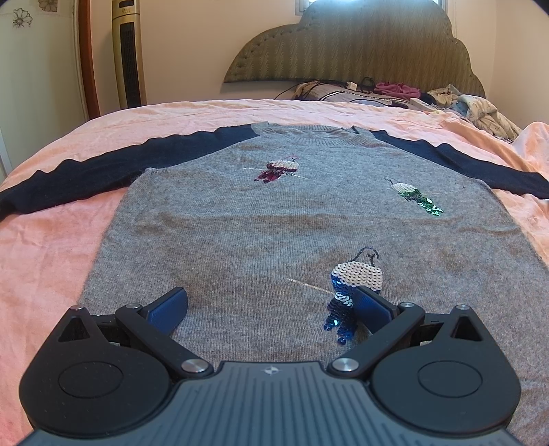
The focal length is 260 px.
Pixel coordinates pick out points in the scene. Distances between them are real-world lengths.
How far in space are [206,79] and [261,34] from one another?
37.6 centimetres

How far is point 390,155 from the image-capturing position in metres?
0.334

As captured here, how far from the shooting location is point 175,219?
0.195 m

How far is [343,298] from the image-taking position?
0.142 meters

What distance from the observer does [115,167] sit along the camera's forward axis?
0.892 feet

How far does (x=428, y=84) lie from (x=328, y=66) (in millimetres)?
759

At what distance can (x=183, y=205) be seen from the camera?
0.695 feet

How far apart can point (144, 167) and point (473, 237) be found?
0.360m

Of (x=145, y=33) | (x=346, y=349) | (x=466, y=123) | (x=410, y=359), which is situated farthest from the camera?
(x=145, y=33)

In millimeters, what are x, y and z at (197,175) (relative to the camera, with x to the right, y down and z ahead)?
(-77, -55, 256)

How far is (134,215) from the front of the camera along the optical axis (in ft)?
0.643

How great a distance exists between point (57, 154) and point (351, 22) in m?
1.469

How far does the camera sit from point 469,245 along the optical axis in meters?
0.179

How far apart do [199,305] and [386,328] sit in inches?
3.98

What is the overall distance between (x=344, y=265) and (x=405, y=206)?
112mm

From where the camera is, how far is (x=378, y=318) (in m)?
0.102

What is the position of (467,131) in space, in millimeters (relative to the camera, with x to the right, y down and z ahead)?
(501, -248, 475)

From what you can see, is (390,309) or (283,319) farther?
(283,319)

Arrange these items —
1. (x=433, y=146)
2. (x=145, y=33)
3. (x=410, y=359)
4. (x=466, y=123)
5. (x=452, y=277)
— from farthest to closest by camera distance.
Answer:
(x=145, y=33), (x=466, y=123), (x=433, y=146), (x=452, y=277), (x=410, y=359)

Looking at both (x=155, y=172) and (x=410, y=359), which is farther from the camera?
(x=155, y=172)

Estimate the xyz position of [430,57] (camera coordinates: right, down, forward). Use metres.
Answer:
(1.044, -1.123, 1.154)

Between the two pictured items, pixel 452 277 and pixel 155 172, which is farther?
pixel 155 172

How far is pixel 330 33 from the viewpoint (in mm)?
1055
